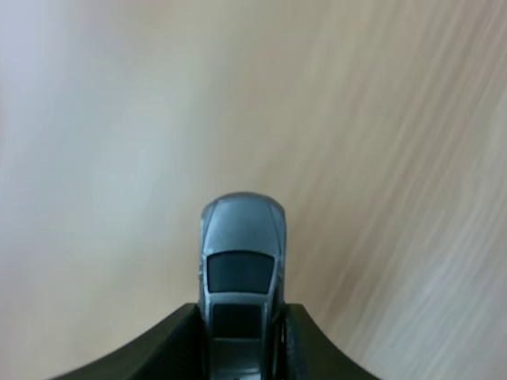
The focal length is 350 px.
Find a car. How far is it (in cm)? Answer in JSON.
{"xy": [242, 227], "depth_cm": 10.2}
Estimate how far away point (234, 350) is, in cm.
10.3
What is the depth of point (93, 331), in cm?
17.8
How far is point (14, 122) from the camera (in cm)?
18.2
